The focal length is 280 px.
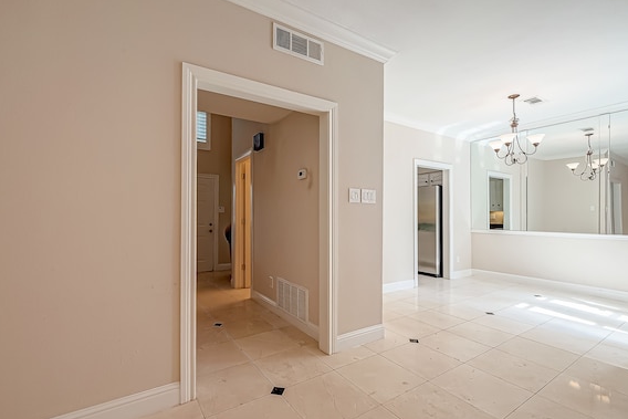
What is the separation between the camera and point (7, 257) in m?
1.31

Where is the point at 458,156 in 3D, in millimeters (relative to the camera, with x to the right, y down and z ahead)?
(2861, -1051, 5625)

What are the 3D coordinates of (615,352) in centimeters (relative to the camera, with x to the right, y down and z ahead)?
(269, 128, 253)

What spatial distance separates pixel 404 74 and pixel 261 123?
1.87 meters

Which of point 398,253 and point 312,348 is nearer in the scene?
point 312,348

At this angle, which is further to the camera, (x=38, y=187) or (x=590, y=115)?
(x=590, y=115)

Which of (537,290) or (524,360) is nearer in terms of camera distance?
(524,360)

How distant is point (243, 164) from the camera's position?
4612mm

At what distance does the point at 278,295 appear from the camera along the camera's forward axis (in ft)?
11.0

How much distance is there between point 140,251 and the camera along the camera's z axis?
1.63 meters

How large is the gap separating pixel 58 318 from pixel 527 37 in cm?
408

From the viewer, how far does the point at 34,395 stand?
1355 millimetres

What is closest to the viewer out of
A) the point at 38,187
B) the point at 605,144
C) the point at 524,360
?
the point at 38,187

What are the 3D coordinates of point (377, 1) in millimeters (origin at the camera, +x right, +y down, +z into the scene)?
(473, -1563, 2131)

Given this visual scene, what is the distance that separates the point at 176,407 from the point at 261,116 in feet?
9.22

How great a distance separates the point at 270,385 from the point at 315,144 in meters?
2.06

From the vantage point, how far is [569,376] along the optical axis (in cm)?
213

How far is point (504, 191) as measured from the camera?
5726 millimetres

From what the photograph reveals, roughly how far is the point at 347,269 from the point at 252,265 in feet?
6.46

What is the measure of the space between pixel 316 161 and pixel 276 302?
1817mm

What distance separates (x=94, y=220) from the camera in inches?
59.5

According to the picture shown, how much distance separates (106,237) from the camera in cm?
154

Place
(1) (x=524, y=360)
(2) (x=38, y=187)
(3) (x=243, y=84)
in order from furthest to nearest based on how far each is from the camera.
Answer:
(1) (x=524, y=360), (3) (x=243, y=84), (2) (x=38, y=187)
